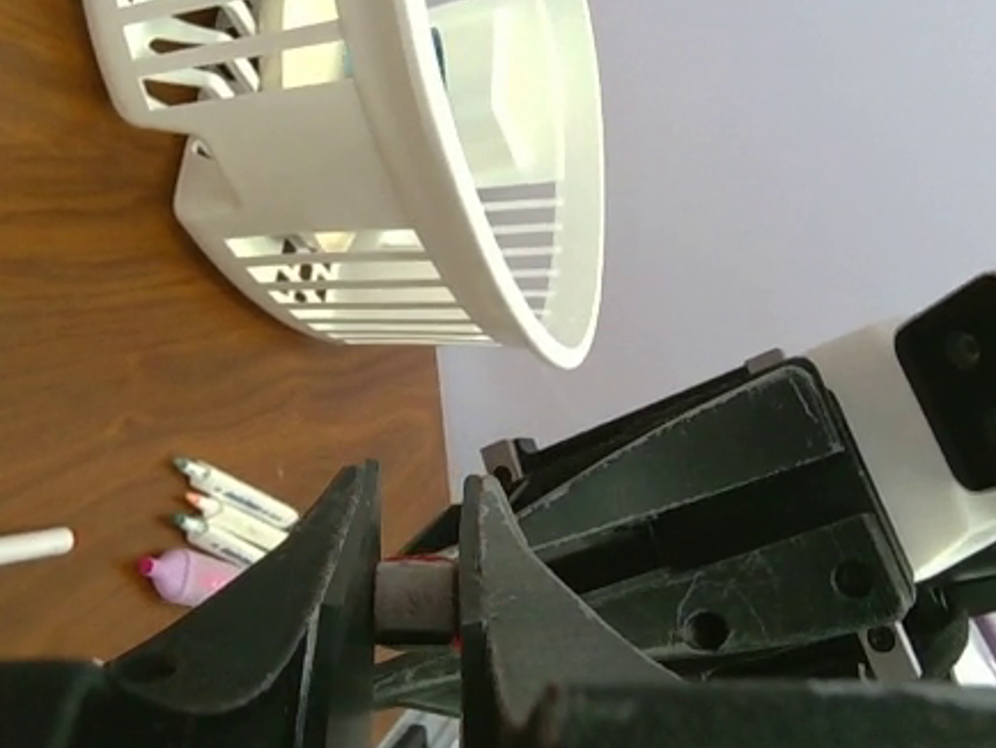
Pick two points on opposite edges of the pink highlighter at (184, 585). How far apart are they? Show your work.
True size ≈ 2.4 cm
Opposite edges: (180, 605), (193, 551)
Size in pixels = √((193 - 180)² + (605 - 551)²) = 56 px
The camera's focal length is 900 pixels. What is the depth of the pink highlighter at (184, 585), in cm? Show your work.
Distance = focal length · true size / size in pixels = 900 · 2.4 / 56 = 38.6 cm
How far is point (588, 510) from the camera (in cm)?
19.1
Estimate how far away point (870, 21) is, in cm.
70.2
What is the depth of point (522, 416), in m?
0.821
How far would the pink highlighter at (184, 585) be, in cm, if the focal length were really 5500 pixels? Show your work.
Distance = focal length · true size / size in pixels = 5500 · 2.4 / 56 = 235.7 cm
